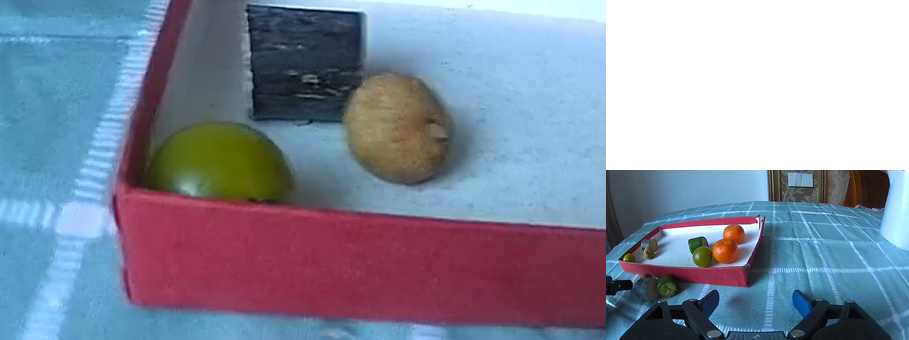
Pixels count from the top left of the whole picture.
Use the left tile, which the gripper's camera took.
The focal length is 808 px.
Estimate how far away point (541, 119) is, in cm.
25.4
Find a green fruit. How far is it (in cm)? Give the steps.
Position in the image: (218, 161)
Endpoints: (152, 152), (289, 168)
Apparent size = sqrt((289 - 152)^2 + (168 - 152)^2) = 138 px
Real size: about 3.1 cm
Distance from the camera = focal length * real size / apparent size = 808 * 3.1 / 138 = 18.2 cm
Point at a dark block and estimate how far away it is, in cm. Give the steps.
Position in the image: (303, 61)
Endpoints: (306, 8), (306, 124)
Apparent size = 124 - 8 = 116 px
Real size: about 3.4 cm
Distance from the camera = focal length * real size / apparent size = 808 * 3.4 / 116 = 23.7 cm
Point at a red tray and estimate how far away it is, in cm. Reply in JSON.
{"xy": [501, 266], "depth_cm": 16.7}
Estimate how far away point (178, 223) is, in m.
0.165
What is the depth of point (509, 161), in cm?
23.4
